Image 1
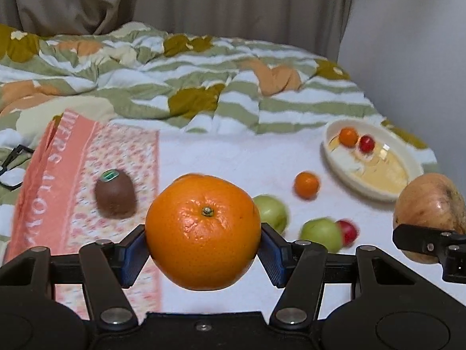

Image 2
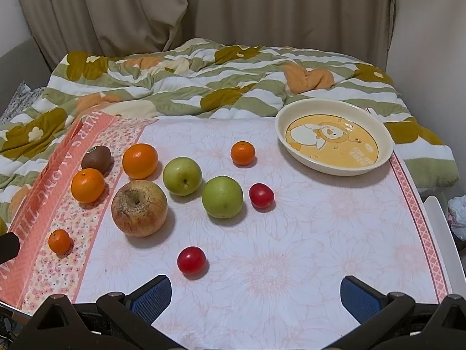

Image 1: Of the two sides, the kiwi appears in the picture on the left.
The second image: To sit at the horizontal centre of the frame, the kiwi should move right.
